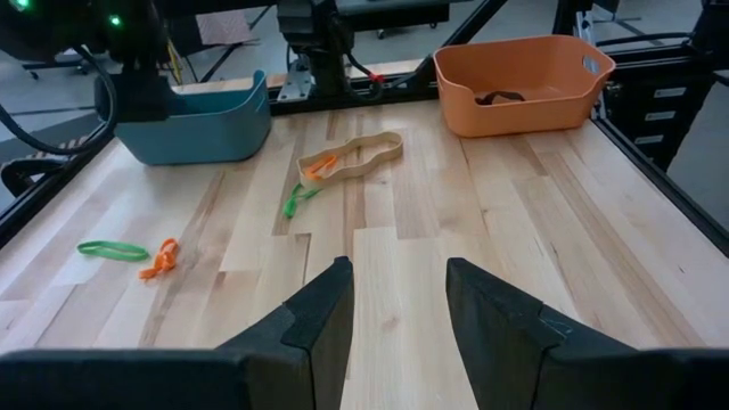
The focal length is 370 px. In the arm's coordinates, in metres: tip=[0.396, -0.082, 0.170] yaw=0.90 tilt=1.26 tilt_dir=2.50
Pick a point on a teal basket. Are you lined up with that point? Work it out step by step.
Teal basket: at (216, 126)
Where the gripper would land if lowered straight down: below the image
Error right in the image ~ -0.206 m
Error up in the image ~ 0.345 m
Image right, in the arm's axes = (cos(yaw), sin(yaw)) = (cos(0.90), sin(0.90)) = (0.622, 0.783)
Image up, in the arm's axes = (-sin(yaw), cos(yaw)) = (-0.783, 0.622)
Move = error right * image right + error up * image up = -0.206 * (0.622, 0.783) + 0.345 * (-0.783, 0.622) = (-0.398, 0.053) m
New position = tip + move = (0.396, -0.082) + (-0.398, 0.053) = (-0.002, -0.029) m
Length of the move = sqrt((-0.398)**2 + 0.053**2) = 0.402 m
Lined up (within 0.02 m)? 0.402 >= 0.02, so no
